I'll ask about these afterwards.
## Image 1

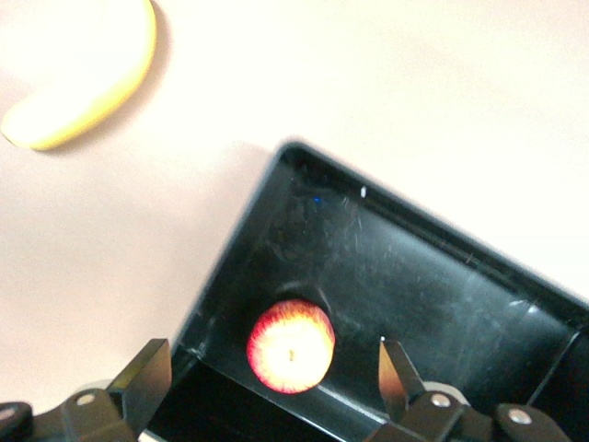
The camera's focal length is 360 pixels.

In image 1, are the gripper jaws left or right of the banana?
Right.
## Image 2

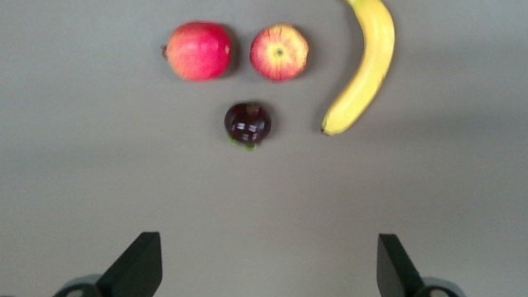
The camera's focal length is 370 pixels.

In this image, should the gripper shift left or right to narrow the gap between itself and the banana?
Right.
